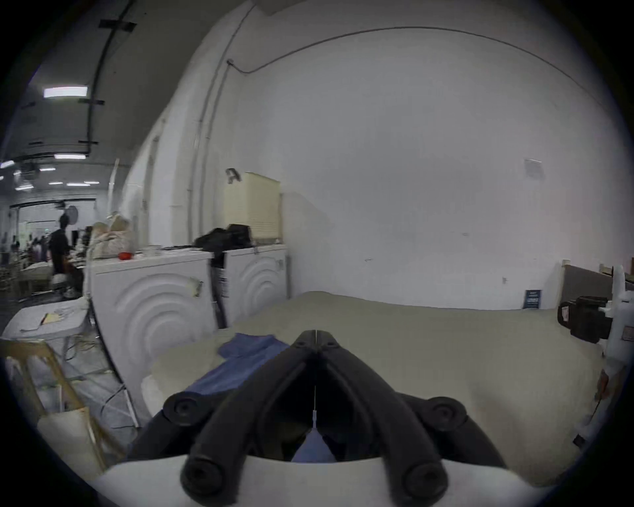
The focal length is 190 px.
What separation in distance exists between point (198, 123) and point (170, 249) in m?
1.36

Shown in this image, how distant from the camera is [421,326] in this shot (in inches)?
30.07

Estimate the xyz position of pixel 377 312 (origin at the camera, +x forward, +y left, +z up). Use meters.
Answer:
(0.975, -0.335, -0.325)

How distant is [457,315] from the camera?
836 mm

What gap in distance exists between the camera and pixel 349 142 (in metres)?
1.20

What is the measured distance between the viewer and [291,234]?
149.1 cm

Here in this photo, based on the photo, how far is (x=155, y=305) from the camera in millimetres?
546

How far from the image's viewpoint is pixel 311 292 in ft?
4.46

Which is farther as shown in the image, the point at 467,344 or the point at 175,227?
the point at 175,227

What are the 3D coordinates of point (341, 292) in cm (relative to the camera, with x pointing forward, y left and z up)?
(134.1, -17.3, -27.7)

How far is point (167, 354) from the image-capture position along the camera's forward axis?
1.539 feet

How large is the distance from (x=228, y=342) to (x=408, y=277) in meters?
1.07

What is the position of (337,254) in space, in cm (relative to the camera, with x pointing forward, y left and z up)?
(133.1, -14.5, -0.5)

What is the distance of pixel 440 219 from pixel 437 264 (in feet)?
0.92

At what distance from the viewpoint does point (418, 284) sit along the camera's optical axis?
1090mm

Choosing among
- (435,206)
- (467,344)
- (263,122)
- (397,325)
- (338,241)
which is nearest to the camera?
(467,344)

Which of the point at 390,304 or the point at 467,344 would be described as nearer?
the point at 467,344

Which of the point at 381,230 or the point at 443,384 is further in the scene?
the point at 381,230

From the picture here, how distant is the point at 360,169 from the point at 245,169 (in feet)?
3.74

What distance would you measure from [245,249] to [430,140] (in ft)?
4.48

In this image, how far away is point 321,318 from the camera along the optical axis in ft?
2.98

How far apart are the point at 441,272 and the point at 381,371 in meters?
0.83

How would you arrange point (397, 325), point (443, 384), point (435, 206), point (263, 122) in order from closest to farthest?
point (443, 384) → point (397, 325) → point (435, 206) → point (263, 122)
